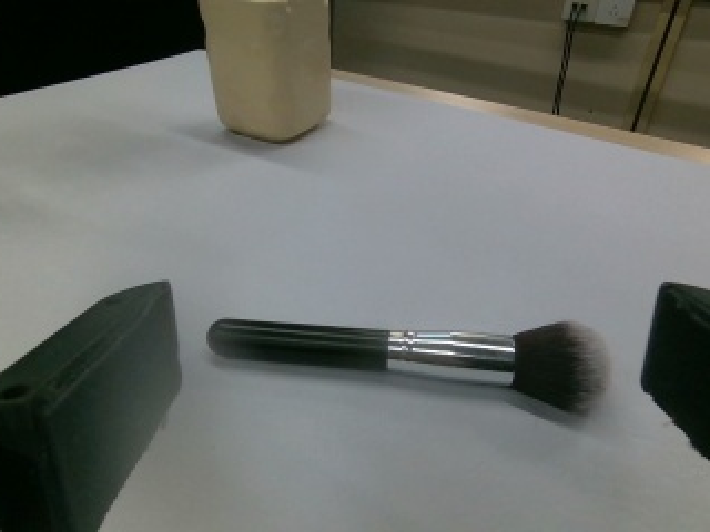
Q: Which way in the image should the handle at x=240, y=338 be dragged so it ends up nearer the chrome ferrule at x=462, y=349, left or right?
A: Right
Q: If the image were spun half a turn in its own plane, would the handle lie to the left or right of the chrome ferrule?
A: Right
